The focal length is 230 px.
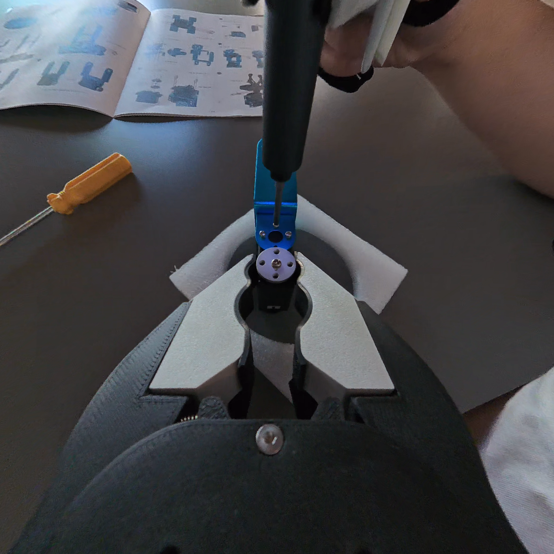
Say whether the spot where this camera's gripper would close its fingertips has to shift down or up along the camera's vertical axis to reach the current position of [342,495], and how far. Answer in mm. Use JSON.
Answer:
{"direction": "down", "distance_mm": 54}

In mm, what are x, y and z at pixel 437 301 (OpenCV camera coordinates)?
(118, 18, 171)

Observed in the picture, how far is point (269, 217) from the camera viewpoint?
0.134 meters

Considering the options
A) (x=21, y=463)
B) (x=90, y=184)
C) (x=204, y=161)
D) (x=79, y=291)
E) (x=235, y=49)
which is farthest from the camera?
(x=235, y=49)

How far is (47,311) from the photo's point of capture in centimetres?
15.3

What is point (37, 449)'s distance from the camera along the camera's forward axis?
12.1 cm

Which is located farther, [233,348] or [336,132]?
[336,132]

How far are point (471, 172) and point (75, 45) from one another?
48.3 centimetres

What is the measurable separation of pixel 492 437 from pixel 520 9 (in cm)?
27.7

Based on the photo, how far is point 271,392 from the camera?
13.9cm

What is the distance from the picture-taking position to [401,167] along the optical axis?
0.237 m

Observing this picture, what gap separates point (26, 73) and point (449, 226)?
0.475m

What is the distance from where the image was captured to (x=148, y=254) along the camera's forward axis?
176 mm

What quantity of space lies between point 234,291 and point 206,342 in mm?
29

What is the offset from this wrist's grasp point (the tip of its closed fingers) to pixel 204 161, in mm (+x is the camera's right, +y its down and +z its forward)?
(-70, -99, 74)

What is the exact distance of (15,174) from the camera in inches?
8.06

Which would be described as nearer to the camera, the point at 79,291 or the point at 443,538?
the point at 443,538

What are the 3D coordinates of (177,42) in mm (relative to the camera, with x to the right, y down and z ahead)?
(-140, -331, 328)

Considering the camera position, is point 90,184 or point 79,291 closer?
point 79,291

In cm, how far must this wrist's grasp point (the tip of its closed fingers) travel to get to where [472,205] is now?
20.2

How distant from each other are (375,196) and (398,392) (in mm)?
197

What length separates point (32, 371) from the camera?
0.137m

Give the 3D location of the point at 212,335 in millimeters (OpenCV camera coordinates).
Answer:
(-22, 20, 80)

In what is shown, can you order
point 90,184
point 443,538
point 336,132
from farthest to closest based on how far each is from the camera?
1. point 336,132
2. point 90,184
3. point 443,538

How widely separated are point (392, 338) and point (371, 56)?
11.6cm

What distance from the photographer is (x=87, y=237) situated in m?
0.180

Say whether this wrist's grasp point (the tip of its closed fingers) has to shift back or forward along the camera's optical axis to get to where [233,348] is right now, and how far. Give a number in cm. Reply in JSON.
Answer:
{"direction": "back", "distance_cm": 7.8}
